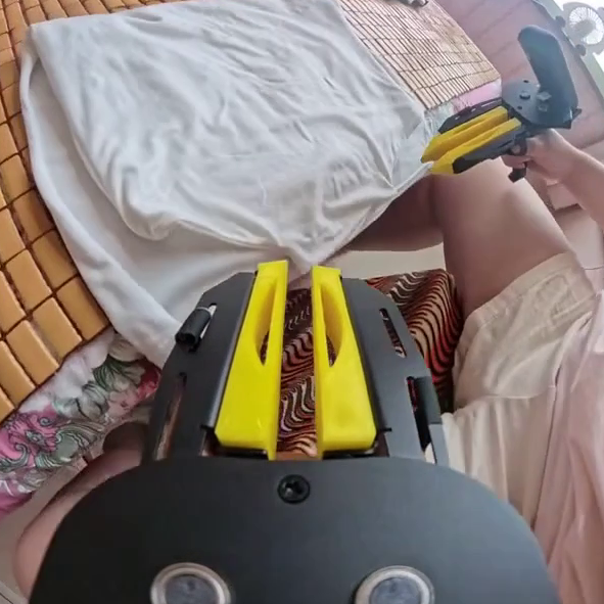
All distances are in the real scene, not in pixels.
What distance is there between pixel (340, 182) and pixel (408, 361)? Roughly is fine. about 21 centimeters
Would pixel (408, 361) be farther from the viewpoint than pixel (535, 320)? no
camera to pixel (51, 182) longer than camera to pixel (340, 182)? no
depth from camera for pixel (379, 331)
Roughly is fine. about 9 centimeters
